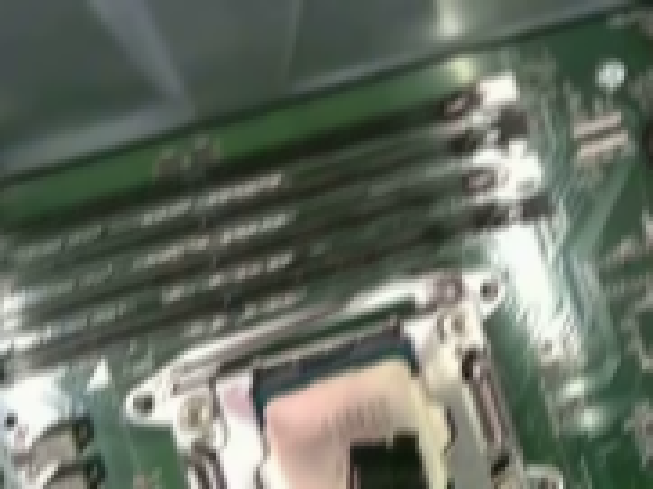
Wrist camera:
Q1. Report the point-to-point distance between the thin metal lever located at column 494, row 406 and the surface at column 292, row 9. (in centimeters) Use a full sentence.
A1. Measured point to point, the thin metal lever located at column 494, row 406 and the surface at column 292, row 9 are 11.9 cm apart.

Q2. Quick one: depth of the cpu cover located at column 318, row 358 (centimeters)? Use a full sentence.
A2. The distance between the lens and the cpu cover located at column 318, row 358 is 17.7 cm.

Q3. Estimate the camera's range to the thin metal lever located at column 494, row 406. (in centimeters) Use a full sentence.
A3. The thin metal lever located at column 494, row 406 is at a depth of 18.1 cm.

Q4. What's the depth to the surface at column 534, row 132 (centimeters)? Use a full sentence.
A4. Along the camera's viewing axis, the surface at column 534, row 132 is 18.6 cm out.

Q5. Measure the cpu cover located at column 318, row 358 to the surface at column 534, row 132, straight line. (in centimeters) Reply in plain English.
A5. Straight-line distance, the cpu cover located at column 318, row 358 to the surface at column 534, row 132: 8.4 cm.

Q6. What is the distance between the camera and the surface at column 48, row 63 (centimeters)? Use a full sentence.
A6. From where the picture was taken, the surface at column 48, row 63 is about 10.3 cm away.

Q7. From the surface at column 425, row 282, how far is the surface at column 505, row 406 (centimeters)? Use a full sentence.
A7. The surface at column 425, row 282 and the surface at column 505, row 406 sit about 3.9 cm from each other.

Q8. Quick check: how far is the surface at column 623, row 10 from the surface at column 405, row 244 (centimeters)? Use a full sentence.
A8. The surface at column 405, row 244 lies at a distance from the surface at column 623, row 10 of about 9.2 cm.

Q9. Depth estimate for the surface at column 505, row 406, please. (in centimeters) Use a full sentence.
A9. The depth of the surface at column 505, row 406 is 18.2 cm.

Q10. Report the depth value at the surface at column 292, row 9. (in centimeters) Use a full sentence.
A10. Looking through the camera, the surface at column 292, row 9 is about 10.6 cm away.

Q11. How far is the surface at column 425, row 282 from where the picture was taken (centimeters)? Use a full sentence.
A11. The distance between the lens and the surface at column 425, row 282 is 18.0 cm.

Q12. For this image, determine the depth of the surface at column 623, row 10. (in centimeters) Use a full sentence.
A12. The camera's distance to the surface at column 623, row 10 comes out to 18.8 cm.

